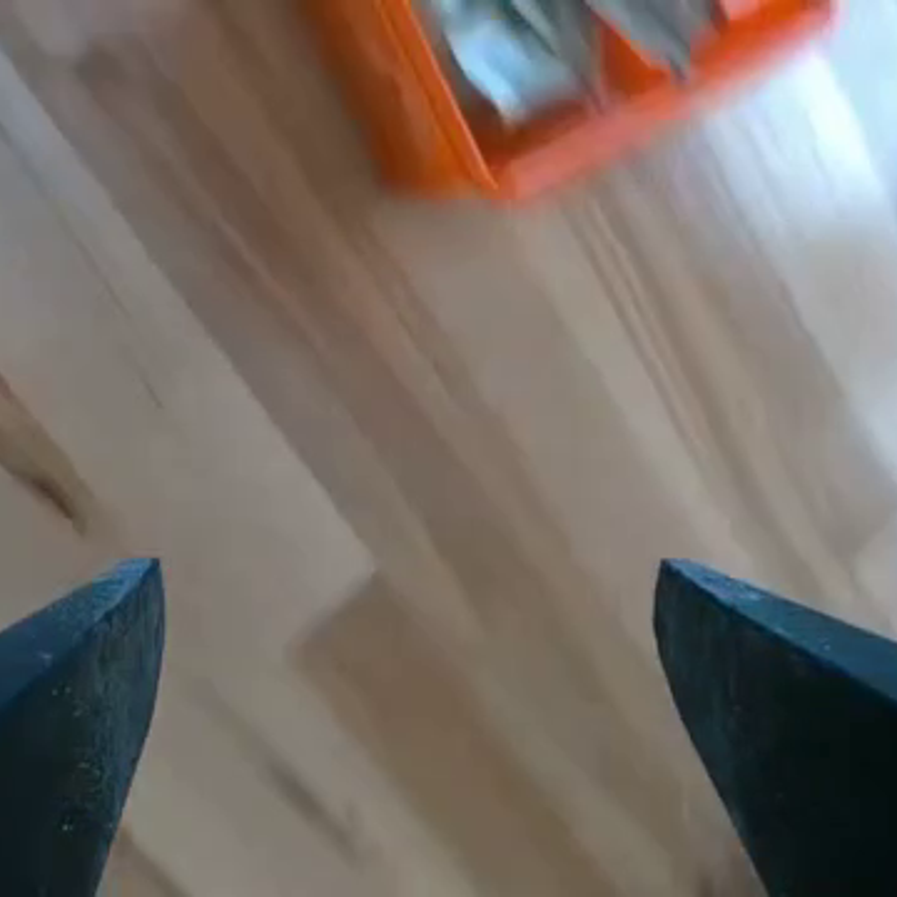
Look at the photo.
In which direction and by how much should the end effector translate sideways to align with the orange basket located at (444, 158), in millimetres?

11 millimetres right.

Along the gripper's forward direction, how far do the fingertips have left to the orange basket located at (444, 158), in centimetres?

8.7 centimetres.

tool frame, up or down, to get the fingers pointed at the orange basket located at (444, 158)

Up.

